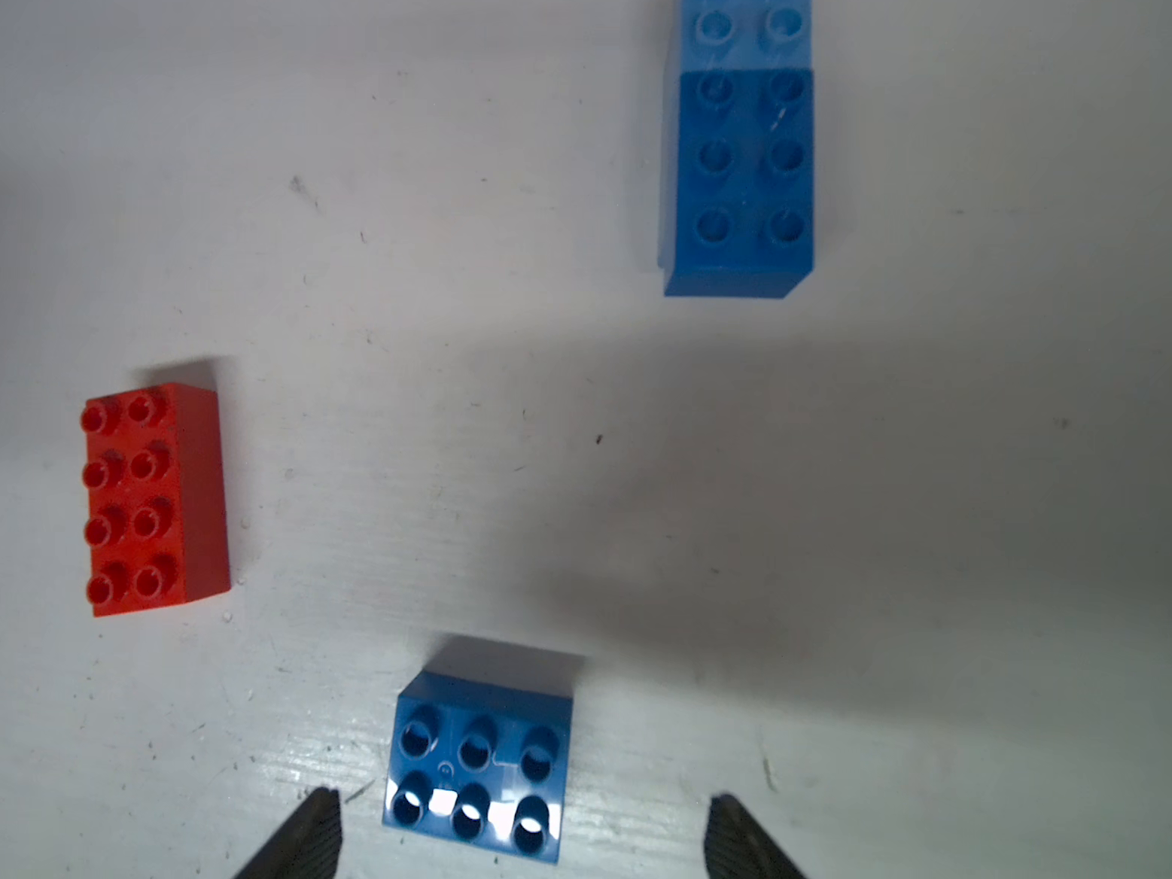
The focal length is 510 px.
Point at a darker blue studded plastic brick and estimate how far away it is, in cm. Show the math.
Position in the image: (480, 738)
Edge pixels: (392, 748), (565, 781)
Size in the image = sqrt((565 - 392)^2 + (781 - 748)^2) = 176 px
True size: about 4.6 cm
Distance = focal length * true size / size in the image = 510 * 4.6 / 176 = 13.3 cm
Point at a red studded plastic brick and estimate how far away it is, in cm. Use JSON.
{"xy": [154, 531], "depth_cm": 14.4}
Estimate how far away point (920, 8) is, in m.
0.132
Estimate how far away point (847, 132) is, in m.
0.136
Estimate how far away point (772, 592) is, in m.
0.143
